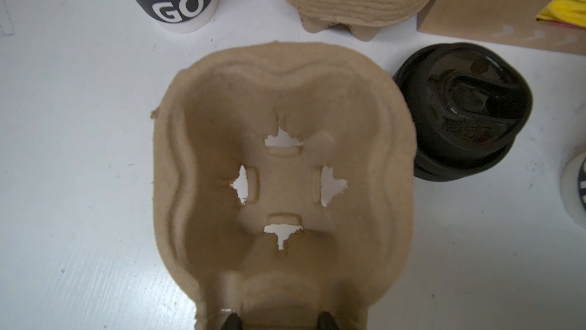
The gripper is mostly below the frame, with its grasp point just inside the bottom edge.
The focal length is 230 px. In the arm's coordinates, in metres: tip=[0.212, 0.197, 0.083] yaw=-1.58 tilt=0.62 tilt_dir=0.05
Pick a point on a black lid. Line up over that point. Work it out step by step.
Black lid: pixel (468, 94)
Going straight down, the gripper lands at: (276, 328)
Offset right in the picture ≈ 0.123 m
Offset up in the picture ≈ 0.121 m
Picture right, in the arm's axes = (cos(yaw), sin(yaw)) = (cos(-1.58), sin(-1.58)) = (-0.009, -1.000)
Picture up, in the arm's axes = (-sin(yaw), cos(yaw)) = (1.000, -0.009)
Move = offset right × picture right + offset up × picture up = 0.123 × (-0.009, -1.000) + 0.121 × (1.000, -0.009) = (0.120, -0.124) m
New position = tip + move = (0.212, 0.197) + (0.120, -0.124) = (0.332, 0.073) m
Length of the move = √(0.120² + (-0.124)²) = 0.173 m
Lined up before moving (within 0.02 m)? 0.173 ≥ 0.02, so no
